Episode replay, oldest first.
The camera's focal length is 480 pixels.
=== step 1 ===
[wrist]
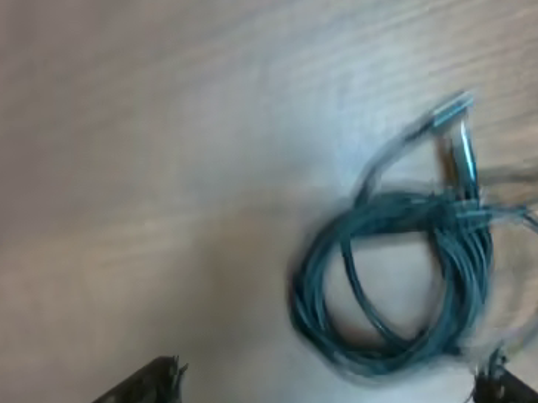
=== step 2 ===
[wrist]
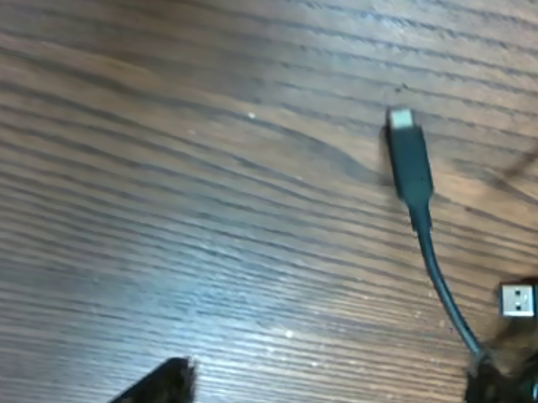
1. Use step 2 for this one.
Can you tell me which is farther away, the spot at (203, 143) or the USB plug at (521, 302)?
The USB plug at (521, 302).
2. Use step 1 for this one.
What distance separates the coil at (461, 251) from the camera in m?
0.251 m.
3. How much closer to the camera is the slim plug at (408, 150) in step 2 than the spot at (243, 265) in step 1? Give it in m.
0.105 m.
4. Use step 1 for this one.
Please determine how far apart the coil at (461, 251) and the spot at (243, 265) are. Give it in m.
0.120 m.
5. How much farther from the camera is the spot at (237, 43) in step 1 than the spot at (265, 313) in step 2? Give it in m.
0.075 m.
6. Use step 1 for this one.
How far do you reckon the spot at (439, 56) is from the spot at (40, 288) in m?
0.248 m.
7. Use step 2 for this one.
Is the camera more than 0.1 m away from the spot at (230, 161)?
Yes.
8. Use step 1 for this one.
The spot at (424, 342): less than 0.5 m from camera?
Yes.
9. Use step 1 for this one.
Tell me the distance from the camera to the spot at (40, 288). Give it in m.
0.272 m.
